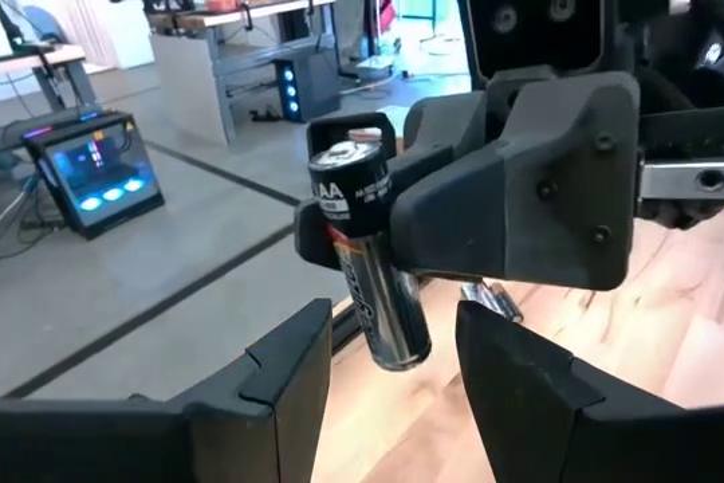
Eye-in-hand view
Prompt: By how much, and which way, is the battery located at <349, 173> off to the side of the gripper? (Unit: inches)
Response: Best guess: 0.5 inches to the left.

